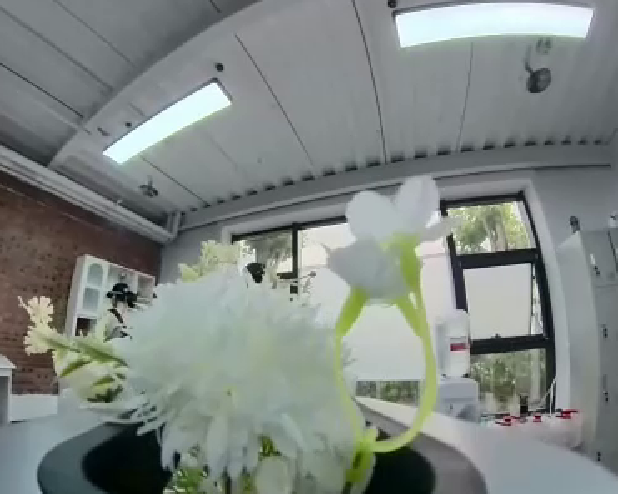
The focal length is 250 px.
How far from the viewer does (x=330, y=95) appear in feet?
6.073

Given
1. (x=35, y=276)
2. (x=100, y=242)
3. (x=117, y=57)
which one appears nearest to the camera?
(x=117, y=57)

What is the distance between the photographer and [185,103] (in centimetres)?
138.2

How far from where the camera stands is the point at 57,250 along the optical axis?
1.920 m

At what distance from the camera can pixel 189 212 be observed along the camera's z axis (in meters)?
3.360

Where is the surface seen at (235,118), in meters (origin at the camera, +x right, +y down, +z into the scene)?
(-0.582, -1.102, 1.982)

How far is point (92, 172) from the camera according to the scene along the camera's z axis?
223.6 cm

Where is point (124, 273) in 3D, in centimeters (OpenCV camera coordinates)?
(-221.6, 28.3, 251.7)

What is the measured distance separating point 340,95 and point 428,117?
0.799 metres

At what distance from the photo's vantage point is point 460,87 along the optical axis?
5.671ft

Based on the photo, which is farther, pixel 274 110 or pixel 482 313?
pixel 482 313

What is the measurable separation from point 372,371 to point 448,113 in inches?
99.07

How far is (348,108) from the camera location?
198.1cm

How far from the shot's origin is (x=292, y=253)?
3.106 metres

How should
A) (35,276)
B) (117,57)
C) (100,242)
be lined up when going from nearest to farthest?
(117,57)
(35,276)
(100,242)

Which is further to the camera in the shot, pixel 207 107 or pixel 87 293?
pixel 87 293

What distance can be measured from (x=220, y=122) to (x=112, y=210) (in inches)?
65.95

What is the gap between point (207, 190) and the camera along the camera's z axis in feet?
9.580

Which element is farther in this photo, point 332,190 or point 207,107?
point 332,190

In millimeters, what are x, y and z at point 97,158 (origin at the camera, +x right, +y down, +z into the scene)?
(-2191, -1026, 2065)

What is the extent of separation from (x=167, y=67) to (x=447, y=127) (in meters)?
2.266

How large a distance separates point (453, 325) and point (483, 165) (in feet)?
5.325

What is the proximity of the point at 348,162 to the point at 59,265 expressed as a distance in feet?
10.974
